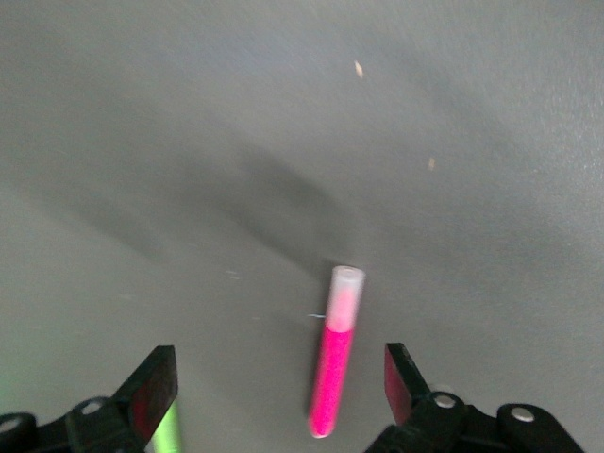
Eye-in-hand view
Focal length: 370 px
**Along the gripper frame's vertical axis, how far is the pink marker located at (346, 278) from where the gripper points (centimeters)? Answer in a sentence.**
The up/down move of the end effector in its own frame that lines it up with the pink marker located at (346, 278) is 3.5 cm up.

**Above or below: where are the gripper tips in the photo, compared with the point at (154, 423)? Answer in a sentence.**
The gripper tips appear above the point at (154, 423) in the photo.

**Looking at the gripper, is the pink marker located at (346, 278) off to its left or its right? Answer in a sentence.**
With respect to the fingers, the pink marker located at (346, 278) is located on the right.

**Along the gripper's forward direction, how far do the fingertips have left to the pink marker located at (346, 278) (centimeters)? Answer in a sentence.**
Depth-wise, along the approach, the pink marker located at (346, 278) lies in front of the fingers by 3.0 cm.

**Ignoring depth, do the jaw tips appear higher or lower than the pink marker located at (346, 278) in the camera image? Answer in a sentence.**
The jaw tips are lower in the camera image.

